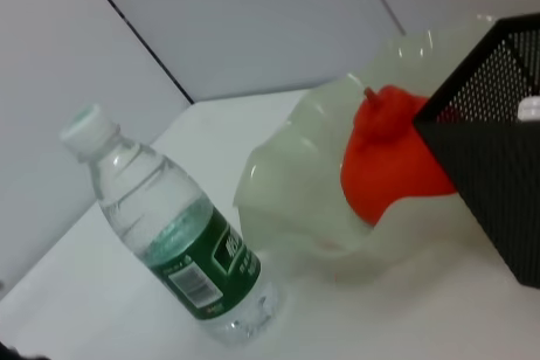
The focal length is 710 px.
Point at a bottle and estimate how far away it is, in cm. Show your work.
Location: (157, 210)
Edges: (72, 121), (266, 324)
Span in pixels = √((266 − 72)² + (324 − 121)²) = 281 px
Real span ≈ 18.1 cm
Distance from the camera = focal length × real span / span in pixels = 710 × 18.1 / 281 = 45.7 cm
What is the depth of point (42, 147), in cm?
86.6
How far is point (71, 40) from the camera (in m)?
0.871
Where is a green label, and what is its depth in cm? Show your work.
Location: (214, 275)
Edges: (179, 299), (242, 241)
Span in pixels = √((242 − 179)² + (299 − 241)²) = 86 px
Real span ≈ 5.5 cm
Distance from the camera = focal length × real span / span in pixels = 710 × 5.5 / 86 = 45.4 cm
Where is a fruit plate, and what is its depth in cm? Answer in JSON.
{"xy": [289, 199], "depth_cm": 50.3}
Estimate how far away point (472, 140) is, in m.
0.291
